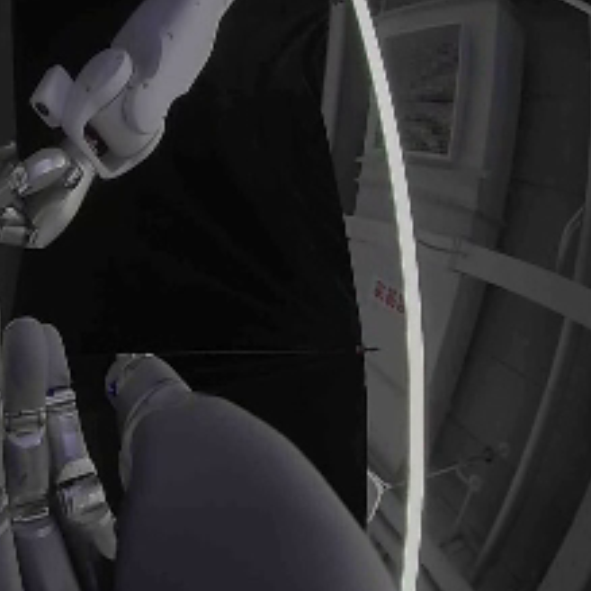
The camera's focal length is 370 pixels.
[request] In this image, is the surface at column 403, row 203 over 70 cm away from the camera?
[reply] Yes
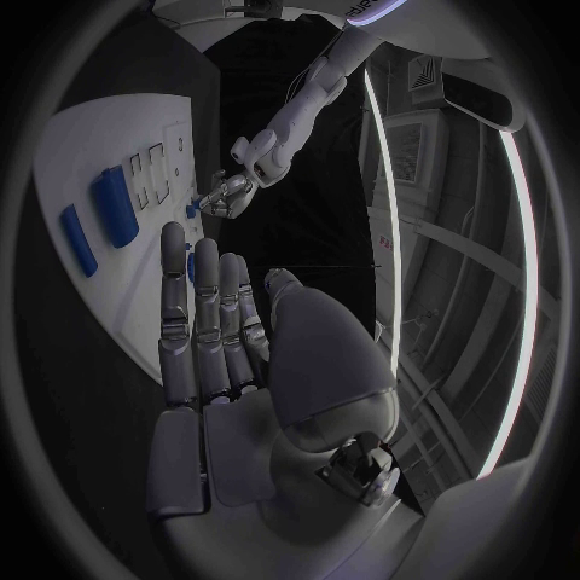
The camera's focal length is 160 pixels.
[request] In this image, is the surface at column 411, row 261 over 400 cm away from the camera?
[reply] No
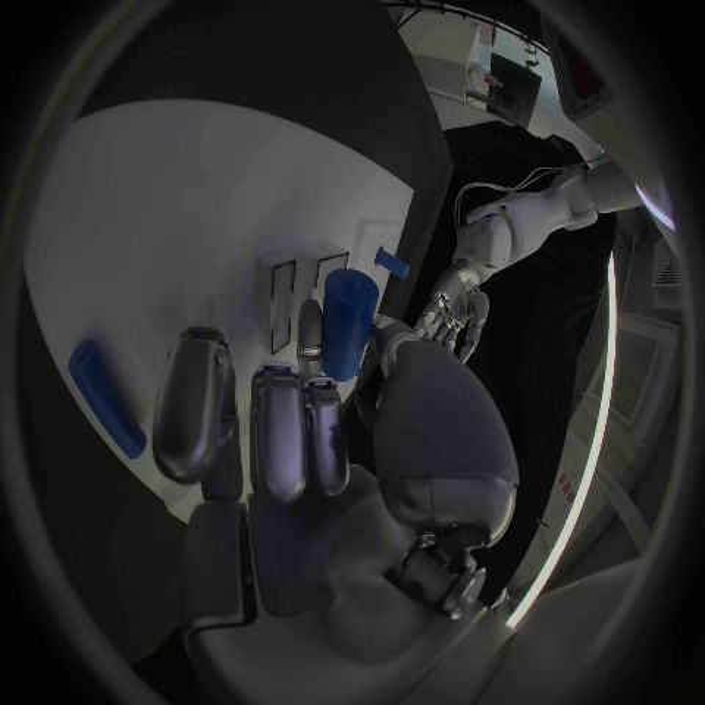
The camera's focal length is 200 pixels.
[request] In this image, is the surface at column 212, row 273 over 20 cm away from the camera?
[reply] No
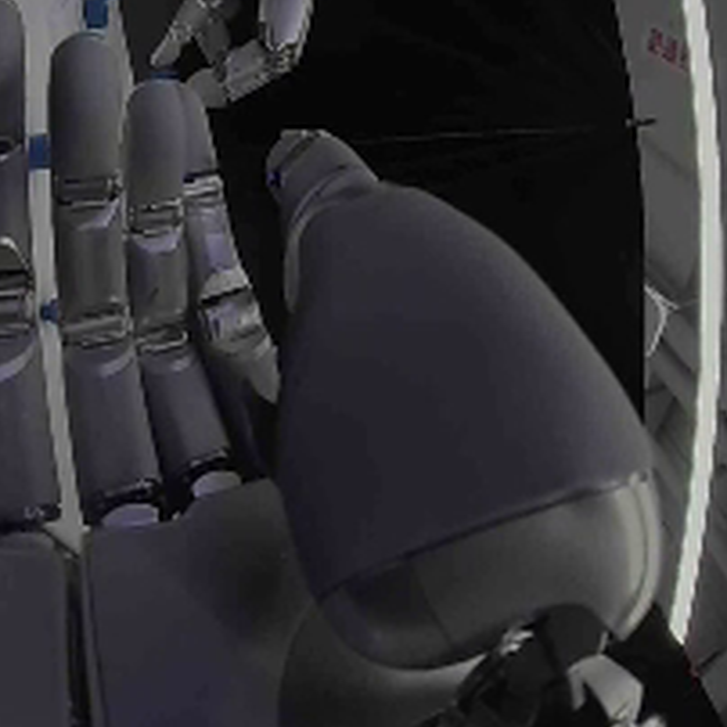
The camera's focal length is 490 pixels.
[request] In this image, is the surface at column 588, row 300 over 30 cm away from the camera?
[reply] Yes
